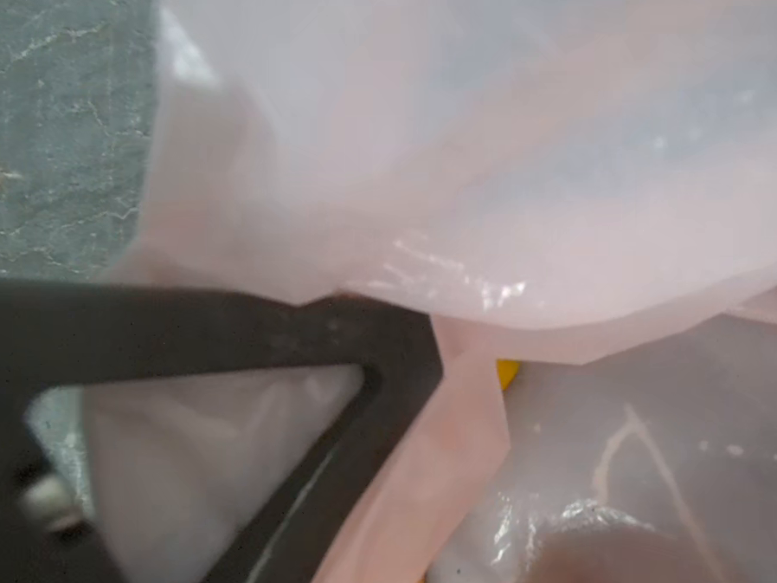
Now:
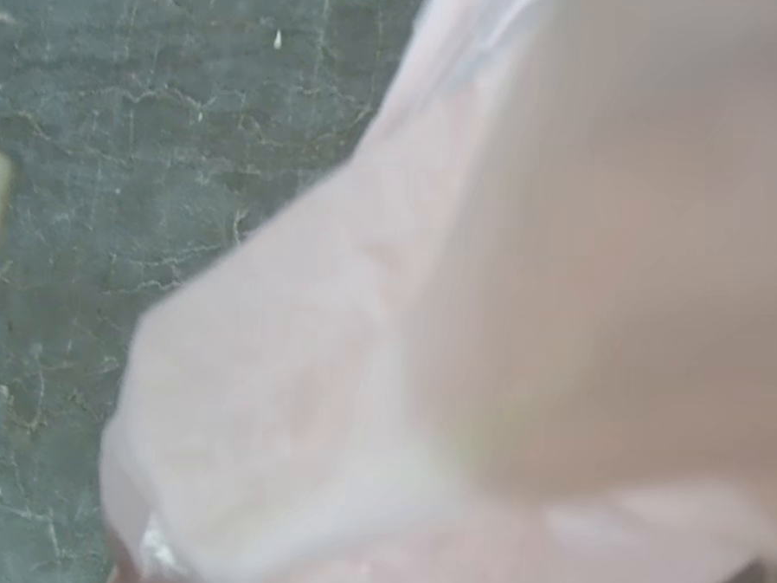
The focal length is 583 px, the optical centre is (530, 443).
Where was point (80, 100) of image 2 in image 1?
[80, 228]
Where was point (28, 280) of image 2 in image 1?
hidden
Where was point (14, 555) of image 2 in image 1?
out of view
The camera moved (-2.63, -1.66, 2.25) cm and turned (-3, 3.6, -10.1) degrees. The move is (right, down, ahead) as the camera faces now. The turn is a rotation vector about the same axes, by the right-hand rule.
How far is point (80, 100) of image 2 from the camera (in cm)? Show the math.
Same point in image 1: (80, 228)
Lens distortion: small, but non-square pixels can throw off triangulation
Depth by eye: about 19.2 cm
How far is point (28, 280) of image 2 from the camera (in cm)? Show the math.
Same point in image 1: hidden, so can't triangulate
Depth by eye: about 19.5 cm
